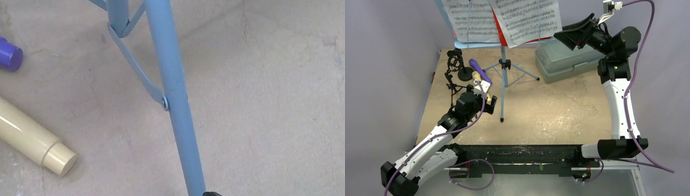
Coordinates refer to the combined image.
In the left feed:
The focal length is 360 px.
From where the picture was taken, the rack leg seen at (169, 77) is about 8.5 inches away.
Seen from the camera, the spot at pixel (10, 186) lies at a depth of 12.4 inches.
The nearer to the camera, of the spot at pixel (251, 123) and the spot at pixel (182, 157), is the spot at pixel (182, 157).
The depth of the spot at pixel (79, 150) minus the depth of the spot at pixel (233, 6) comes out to -3.1 inches.
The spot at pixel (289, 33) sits 15.9 inches from the camera.
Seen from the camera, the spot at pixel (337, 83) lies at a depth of 15.2 inches.
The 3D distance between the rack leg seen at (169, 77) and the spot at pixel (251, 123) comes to 6.6 inches.
